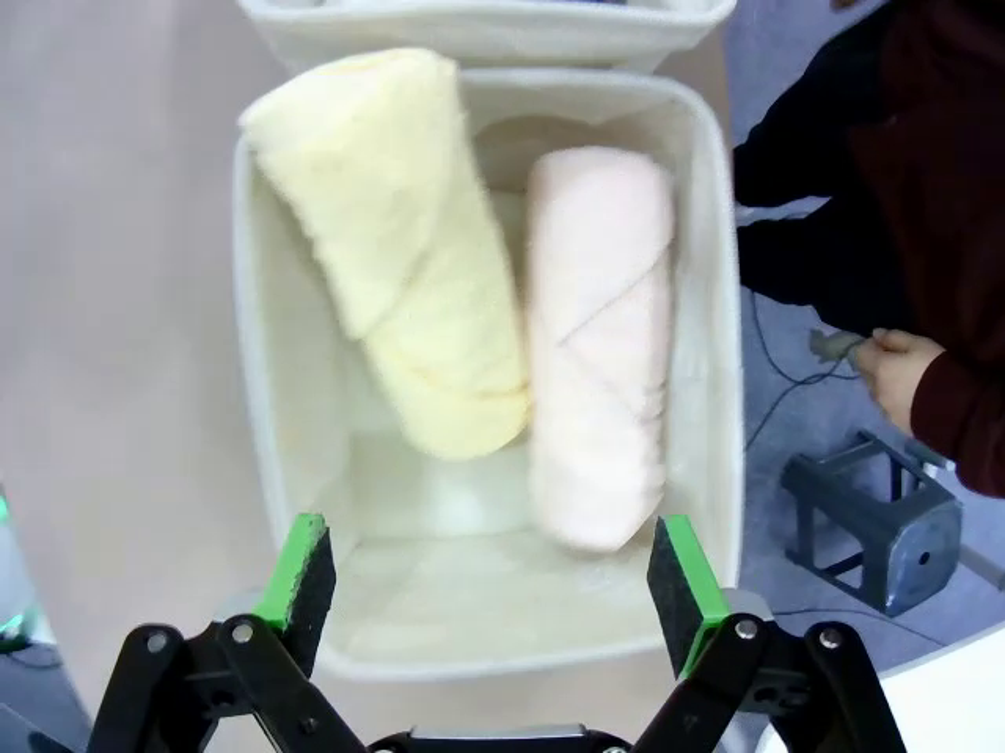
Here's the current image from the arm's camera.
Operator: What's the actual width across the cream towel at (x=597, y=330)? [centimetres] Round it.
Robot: around 7 centimetres
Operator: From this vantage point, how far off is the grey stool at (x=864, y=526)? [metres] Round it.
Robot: around 1.10 metres
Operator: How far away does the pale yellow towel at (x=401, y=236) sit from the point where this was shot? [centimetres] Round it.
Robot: around 20 centimetres
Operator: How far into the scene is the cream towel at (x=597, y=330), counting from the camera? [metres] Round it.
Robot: around 0.27 metres
